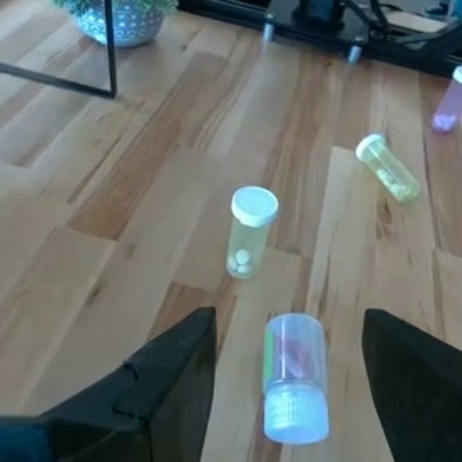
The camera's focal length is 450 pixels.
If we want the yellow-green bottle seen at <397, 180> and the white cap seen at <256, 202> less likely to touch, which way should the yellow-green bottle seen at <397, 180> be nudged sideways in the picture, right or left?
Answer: right
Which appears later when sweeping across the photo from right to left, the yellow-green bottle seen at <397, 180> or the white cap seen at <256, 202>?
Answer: the white cap
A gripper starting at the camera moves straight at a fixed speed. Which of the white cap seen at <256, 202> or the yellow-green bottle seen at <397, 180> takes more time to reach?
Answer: the yellow-green bottle
